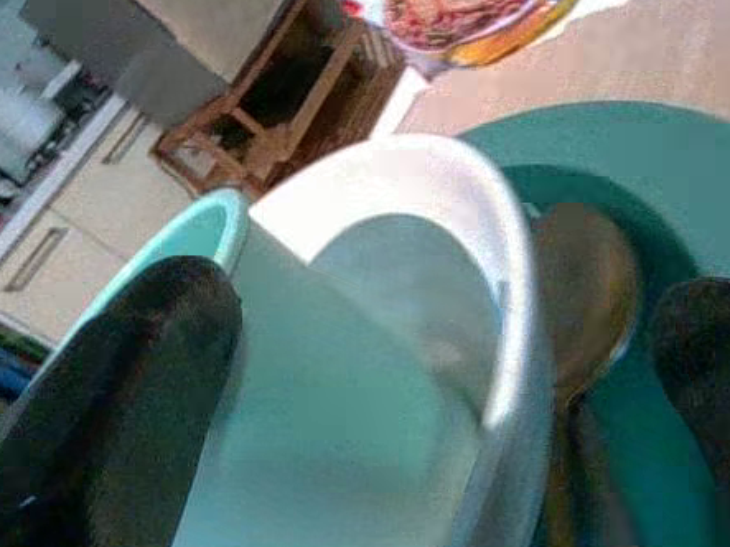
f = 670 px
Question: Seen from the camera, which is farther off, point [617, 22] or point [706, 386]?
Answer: Point [617, 22].

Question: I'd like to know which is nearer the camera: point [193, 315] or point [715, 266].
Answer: Point [193, 315].

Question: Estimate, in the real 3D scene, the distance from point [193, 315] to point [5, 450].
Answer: Approximately 2.9 cm.

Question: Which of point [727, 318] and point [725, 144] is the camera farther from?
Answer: Point [725, 144].

